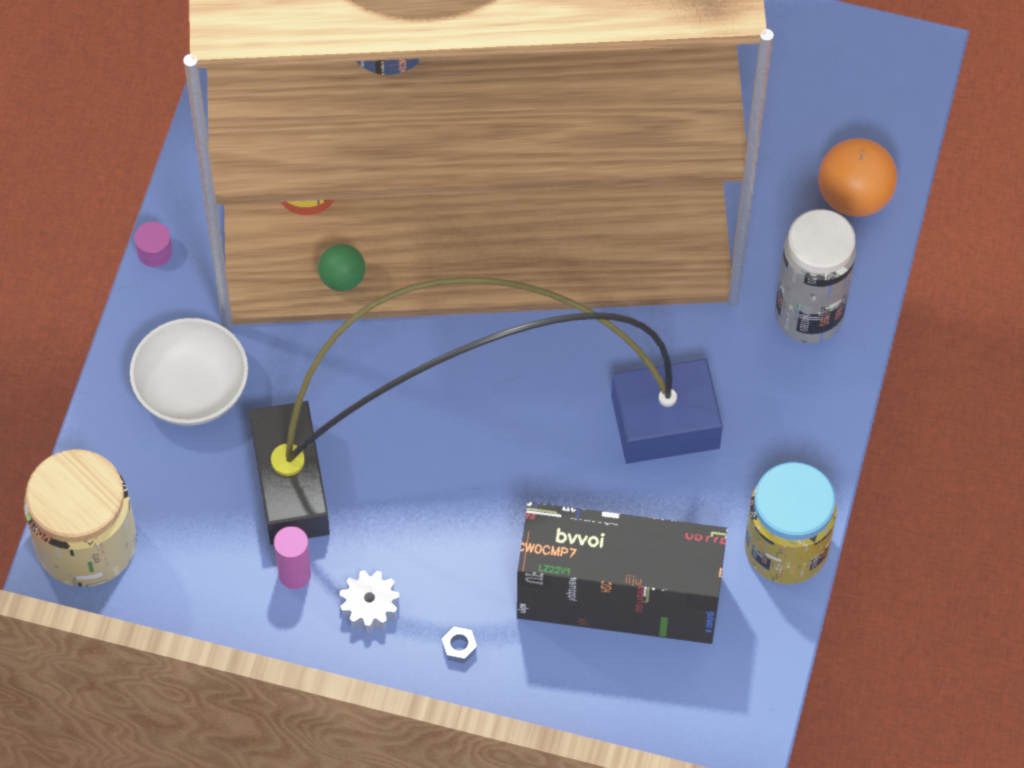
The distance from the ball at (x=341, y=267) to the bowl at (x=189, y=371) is 16 centimetres.
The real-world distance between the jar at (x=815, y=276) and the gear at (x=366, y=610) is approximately 48 centimetres.
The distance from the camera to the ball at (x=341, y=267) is 318 centimetres.
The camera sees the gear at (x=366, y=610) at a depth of 306 centimetres.
